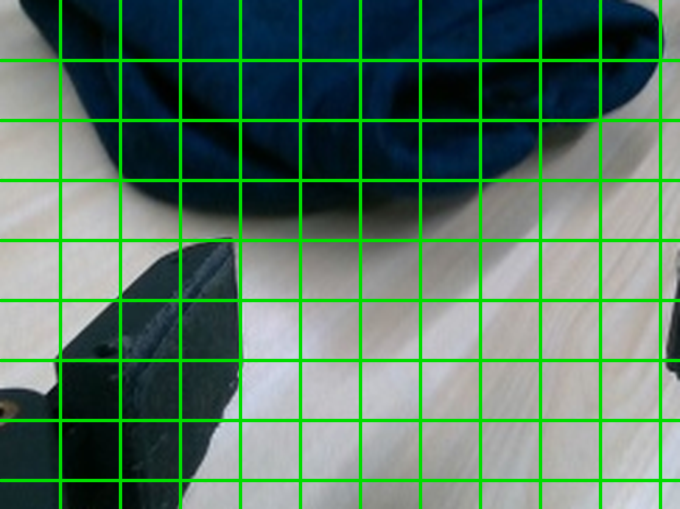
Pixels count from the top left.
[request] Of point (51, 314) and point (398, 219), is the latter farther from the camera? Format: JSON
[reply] {"value": true}
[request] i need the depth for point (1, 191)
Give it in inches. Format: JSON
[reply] {"value_in": 7.3}
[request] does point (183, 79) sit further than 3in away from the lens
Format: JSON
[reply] {"value": true}
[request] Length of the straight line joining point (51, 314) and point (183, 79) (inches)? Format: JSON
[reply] {"value_in": 2.8}
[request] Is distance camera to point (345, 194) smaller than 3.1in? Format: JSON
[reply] {"value": false}
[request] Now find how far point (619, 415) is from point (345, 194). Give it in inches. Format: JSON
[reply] {"value_in": 3.9}
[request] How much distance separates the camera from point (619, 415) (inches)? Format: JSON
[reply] {"value_in": 6.3}
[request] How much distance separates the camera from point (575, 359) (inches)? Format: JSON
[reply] {"value_in": 6.7}
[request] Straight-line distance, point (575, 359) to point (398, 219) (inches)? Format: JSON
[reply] {"value_in": 2.7}
